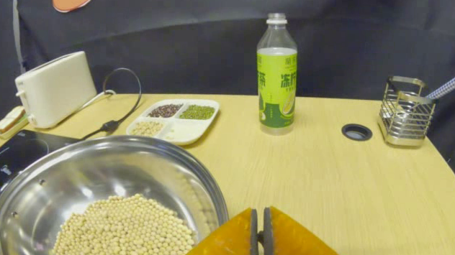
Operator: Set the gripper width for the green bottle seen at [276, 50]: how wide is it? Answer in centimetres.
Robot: around 5.6 cm
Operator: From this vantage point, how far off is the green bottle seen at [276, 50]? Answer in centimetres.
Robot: around 31.4 cm
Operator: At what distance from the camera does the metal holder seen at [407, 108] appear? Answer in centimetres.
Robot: around 30.1 cm
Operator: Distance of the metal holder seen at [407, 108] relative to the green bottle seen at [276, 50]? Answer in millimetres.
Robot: around 224 mm
